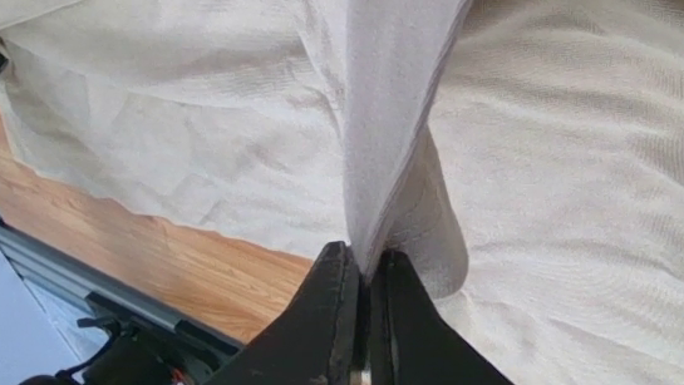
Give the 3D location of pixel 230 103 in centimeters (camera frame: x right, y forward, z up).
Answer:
(-5.4, 39.5, 4.4)

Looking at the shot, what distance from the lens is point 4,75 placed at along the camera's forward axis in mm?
577

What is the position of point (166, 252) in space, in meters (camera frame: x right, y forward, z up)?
(-0.129, 0.605, -0.044)

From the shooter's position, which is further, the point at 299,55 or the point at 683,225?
the point at 299,55

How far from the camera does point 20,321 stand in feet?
3.32

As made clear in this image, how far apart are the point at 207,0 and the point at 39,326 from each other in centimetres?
79.2

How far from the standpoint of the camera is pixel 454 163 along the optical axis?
0.31m

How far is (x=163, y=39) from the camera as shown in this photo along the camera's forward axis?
1.320 feet

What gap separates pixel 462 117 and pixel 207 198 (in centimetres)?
23.1

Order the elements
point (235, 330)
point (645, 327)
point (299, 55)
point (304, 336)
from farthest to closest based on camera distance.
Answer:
point (235, 330) > point (299, 55) > point (645, 327) > point (304, 336)

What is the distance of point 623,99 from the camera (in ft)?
0.79

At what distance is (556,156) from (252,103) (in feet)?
0.52

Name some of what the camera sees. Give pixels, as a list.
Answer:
- beige shirt [409, 36]

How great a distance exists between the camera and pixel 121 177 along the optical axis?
1.830 ft

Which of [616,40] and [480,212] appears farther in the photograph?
[480,212]

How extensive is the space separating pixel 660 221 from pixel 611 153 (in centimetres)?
2.9

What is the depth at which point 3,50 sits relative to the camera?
21.51 inches

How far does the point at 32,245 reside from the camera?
2.842 feet
